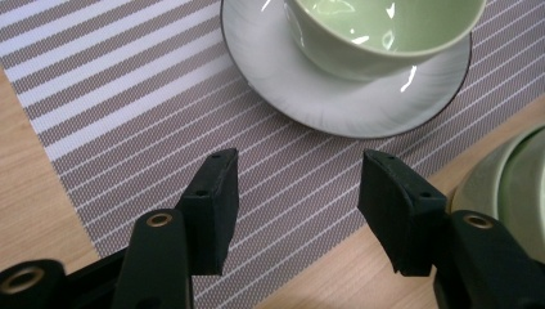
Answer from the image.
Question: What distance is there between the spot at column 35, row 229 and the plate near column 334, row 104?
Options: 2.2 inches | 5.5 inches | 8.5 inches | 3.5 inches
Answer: 8.5 inches

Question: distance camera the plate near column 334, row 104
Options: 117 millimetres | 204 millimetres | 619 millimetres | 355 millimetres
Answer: 204 millimetres

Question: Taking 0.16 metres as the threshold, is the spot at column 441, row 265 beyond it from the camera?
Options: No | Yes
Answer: No

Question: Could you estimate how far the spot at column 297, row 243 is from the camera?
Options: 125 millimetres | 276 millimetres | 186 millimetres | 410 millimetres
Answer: 186 millimetres

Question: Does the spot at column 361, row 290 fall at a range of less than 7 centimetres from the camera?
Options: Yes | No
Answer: No

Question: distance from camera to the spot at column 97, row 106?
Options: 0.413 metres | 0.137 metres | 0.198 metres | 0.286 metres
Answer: 0.198 metres

